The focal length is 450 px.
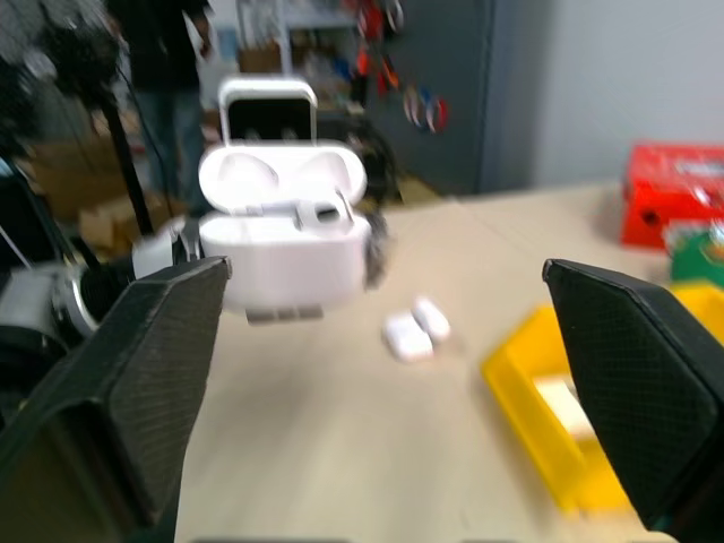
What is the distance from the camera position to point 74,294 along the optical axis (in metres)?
0.30

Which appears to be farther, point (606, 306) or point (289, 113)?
point (289, 113)

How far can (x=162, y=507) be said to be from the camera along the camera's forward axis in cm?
6.7

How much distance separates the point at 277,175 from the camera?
19.2cm

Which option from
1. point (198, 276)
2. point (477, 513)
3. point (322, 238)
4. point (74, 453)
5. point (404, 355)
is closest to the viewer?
point (74, 453)

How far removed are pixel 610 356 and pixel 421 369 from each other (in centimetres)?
32.4

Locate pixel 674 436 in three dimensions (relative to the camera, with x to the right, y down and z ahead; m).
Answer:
(0.044, 0.023, 0.061)

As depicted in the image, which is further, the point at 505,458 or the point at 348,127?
the point at 505,458

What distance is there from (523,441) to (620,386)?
23.0 cm

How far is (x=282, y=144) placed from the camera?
0.662 ft

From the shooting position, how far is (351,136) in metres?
0.21

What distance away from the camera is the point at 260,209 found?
0.559 ft

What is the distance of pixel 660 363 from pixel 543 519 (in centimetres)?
24.8

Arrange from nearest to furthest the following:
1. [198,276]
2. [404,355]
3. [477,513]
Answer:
[198,276] < [477,513] < [404,355]

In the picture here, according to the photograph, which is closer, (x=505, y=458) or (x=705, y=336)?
(x=705, y=336)

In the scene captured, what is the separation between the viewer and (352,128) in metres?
0.21

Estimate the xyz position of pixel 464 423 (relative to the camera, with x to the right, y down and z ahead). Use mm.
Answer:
(81, 114, 330)

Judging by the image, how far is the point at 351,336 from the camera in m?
0.43

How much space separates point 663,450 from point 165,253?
0.976 feet

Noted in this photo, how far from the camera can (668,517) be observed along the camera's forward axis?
0.06 meters

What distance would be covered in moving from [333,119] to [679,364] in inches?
6.97

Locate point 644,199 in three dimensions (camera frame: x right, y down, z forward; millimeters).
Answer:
(367, -90, 561)

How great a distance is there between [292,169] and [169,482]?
0.15 meters
